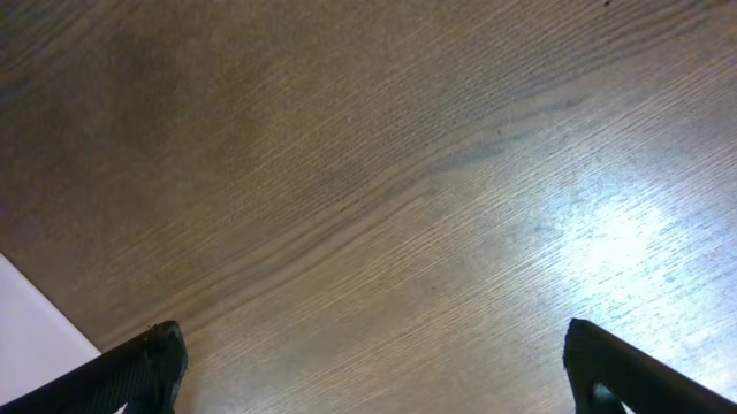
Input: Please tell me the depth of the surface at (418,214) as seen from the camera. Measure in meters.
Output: 0.225
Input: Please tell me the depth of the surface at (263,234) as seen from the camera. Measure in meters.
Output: 0.226
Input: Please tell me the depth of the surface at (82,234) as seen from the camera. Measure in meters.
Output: 0.224
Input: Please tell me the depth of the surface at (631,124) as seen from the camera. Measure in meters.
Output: 0.214
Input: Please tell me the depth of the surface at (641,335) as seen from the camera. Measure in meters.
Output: 0.249
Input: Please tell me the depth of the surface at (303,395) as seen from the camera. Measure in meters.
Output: 0.256
